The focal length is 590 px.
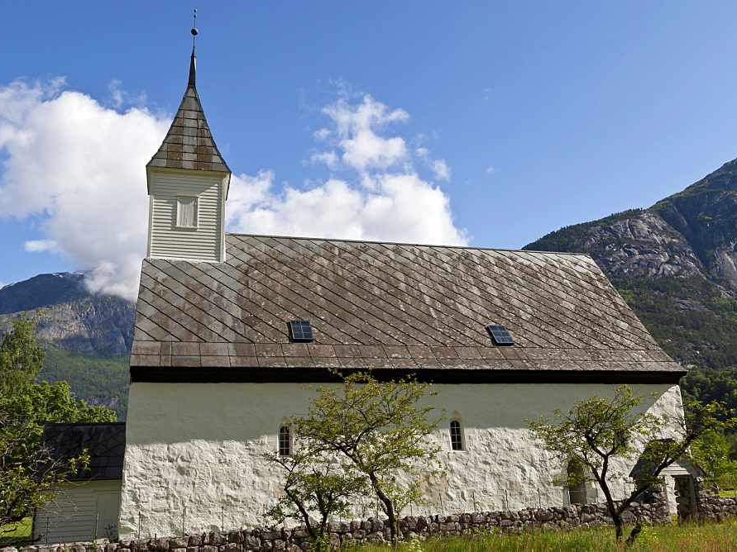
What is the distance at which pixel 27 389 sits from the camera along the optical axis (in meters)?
37.5

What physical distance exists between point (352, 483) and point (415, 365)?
5258mm

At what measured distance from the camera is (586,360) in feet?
62.3

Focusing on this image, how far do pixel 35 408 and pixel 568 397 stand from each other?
27166mm

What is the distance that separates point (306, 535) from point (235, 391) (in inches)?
162

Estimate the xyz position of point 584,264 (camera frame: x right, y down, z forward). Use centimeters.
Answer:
(931, -51, 2548)

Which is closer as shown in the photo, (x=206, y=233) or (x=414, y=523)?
(x=414, y=523)

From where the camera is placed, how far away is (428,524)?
47.6 ft

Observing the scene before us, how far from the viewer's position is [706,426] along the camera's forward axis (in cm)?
1272

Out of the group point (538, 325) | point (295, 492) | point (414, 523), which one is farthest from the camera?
point (538, 325)

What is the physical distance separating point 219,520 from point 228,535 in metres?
1.41

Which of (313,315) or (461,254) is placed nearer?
(313,315)

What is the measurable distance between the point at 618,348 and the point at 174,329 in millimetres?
14352

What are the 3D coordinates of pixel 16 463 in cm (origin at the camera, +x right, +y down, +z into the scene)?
(-536, 286, 894)

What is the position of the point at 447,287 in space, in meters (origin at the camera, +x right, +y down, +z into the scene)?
(2.84, 0.41, 21.37)

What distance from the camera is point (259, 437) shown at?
15384 millimetres

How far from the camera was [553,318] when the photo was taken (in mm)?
20861

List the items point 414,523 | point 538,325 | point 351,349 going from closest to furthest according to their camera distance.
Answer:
1. point 414,523
2. point 351,349
3. point 538,325

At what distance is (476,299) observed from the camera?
21004 mm

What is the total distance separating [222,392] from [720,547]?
1147cm

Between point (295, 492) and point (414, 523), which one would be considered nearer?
point (295, 492)

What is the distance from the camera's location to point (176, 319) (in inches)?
661

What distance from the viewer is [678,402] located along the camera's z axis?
1947 centimetres
